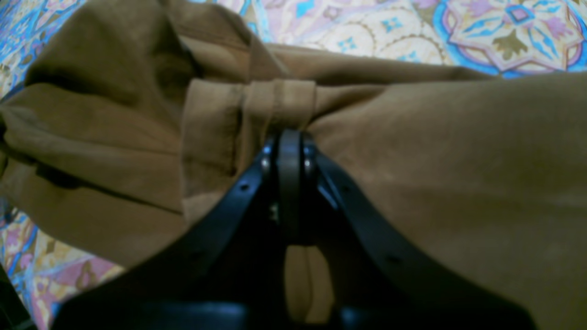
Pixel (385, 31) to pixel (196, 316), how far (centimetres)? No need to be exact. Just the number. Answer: 18
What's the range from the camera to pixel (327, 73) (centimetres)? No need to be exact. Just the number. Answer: 13
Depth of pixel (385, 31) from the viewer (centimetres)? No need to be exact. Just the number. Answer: 16
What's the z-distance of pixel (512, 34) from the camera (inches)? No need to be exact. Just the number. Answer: 5
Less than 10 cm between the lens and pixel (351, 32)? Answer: No
